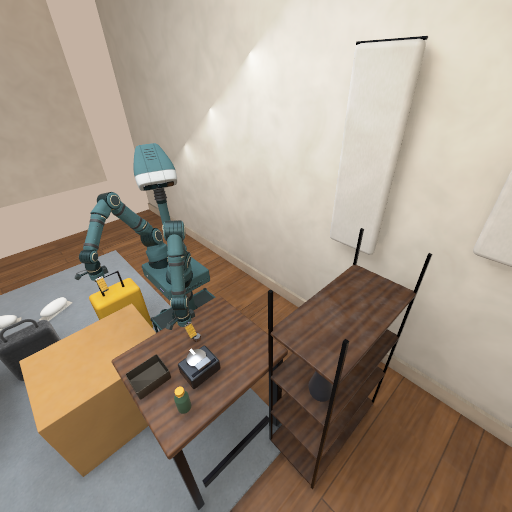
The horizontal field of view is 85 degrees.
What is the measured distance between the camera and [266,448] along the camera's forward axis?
1.772m

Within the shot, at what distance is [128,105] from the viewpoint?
12.631 ft

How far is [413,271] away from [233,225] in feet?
6.210

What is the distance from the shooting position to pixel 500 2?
1.080 m

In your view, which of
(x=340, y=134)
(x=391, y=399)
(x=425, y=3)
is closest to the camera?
(x=425, y=3)

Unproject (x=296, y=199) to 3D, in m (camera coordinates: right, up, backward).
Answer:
(0.329, 0.459, -2.277)

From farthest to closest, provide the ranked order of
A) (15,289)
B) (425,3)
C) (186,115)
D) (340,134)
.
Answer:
1. (15,289)
2. (186,115)
3. (340,134)
4. (425,3)

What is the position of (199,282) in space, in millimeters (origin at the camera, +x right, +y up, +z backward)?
(-365, -171, -1812)

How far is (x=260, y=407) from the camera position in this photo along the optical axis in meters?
1.984

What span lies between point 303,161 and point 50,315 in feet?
9.128

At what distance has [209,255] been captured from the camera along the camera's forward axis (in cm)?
363.0

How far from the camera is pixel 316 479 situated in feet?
5.318

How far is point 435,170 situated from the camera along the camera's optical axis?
147.1 centimetres

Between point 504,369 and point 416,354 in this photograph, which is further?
point 416,354

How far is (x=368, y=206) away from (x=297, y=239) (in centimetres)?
82.9

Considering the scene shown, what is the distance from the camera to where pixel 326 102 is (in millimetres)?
1756

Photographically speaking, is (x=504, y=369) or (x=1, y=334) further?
(x=1, y=334)

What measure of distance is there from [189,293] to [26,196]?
17.431ft

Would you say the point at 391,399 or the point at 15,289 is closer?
the point at 391,399

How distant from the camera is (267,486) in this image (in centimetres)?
163.3

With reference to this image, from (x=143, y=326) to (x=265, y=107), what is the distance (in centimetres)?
181.7

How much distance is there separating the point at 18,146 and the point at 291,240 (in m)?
5.445

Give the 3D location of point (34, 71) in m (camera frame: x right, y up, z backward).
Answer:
(-3.735, 3.111, -4.728)
